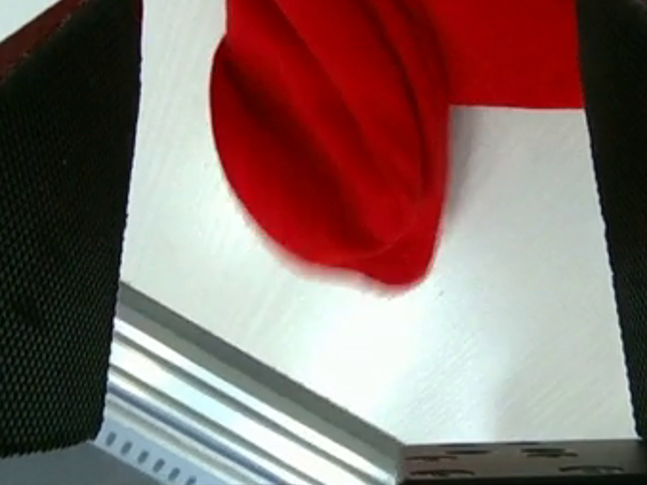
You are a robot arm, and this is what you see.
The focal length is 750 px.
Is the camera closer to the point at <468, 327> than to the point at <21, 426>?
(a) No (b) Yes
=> a
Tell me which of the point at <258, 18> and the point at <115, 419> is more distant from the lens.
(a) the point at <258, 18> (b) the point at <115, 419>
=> b
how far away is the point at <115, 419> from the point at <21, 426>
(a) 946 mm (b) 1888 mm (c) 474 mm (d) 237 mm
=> d
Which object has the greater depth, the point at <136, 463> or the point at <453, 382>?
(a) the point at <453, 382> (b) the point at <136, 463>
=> b
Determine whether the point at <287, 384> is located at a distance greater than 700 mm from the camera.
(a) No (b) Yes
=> a
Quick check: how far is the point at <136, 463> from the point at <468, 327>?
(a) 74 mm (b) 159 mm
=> b
